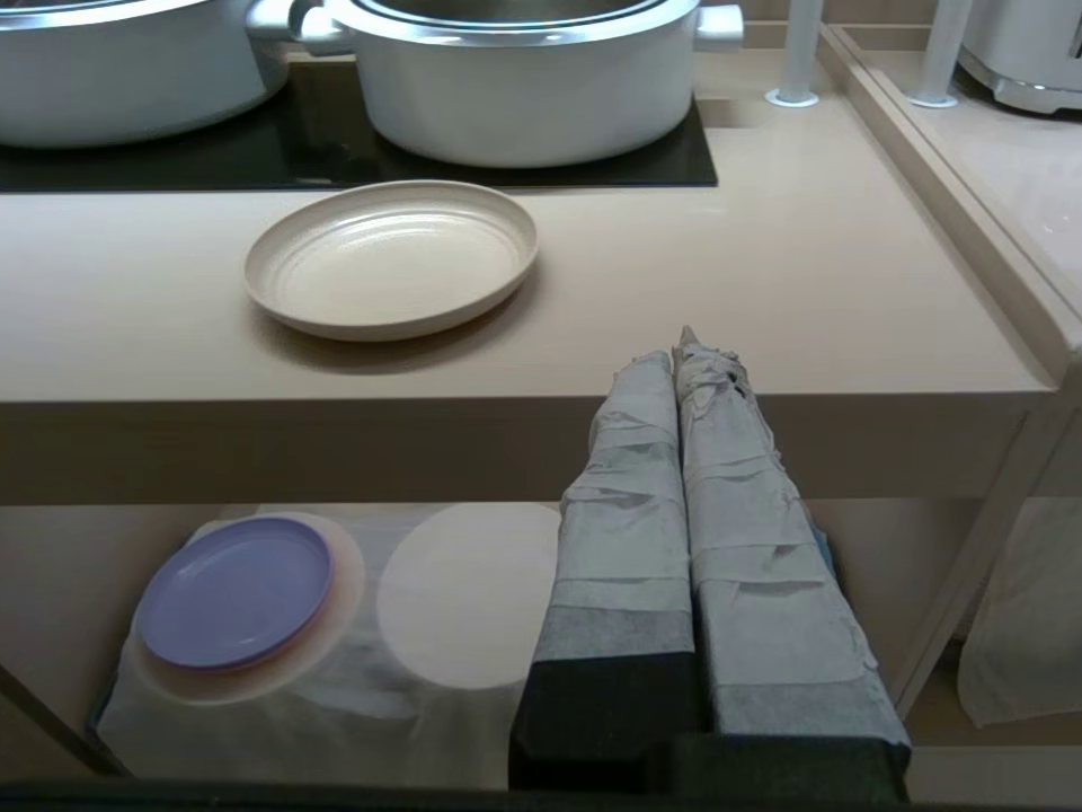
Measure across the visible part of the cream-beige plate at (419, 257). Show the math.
Physical size ≈ 19.5 cm
Opposite edges: (246, 282), (537, 241)
Size in the image = √((537 - 246)² + (282 - 241)²) = 294 px
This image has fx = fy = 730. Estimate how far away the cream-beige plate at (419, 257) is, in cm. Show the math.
Depth = focal length · physical size / size in the image = 730 · 19.5 / 294 = 48.4 cm
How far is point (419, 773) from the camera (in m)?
0.73
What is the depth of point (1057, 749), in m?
0.75
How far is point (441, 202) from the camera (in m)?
0.56
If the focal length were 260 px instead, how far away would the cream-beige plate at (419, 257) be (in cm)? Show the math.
Depth = focal length · physical size / size in the image = 260 · 19.5 / 294 = 17.2 cm
